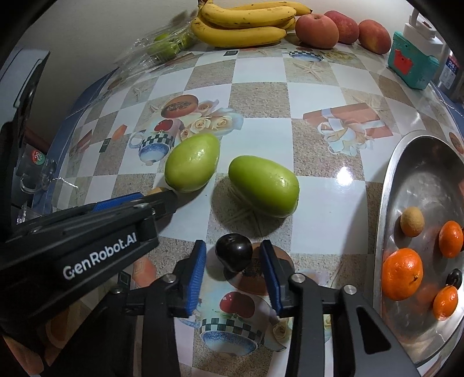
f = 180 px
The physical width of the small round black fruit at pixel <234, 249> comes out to 2.4 centimeters.
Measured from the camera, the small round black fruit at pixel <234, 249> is 11.2 centimeters away.
